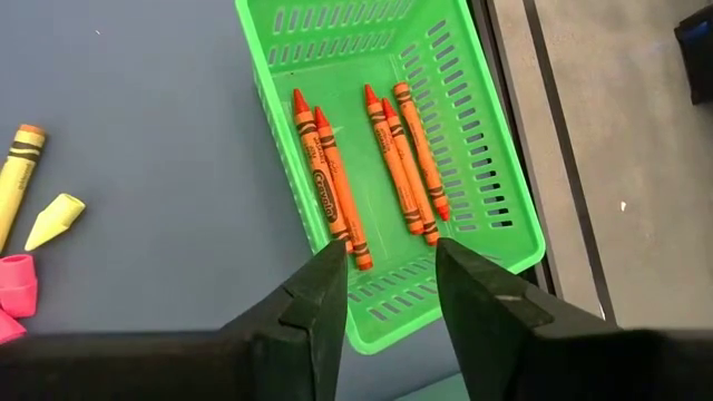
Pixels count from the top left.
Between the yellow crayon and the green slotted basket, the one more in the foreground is the yellow crayon.
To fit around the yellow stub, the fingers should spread 1 centimeter.
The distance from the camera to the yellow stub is 15 centimeters.
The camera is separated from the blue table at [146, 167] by 17 centimeters.
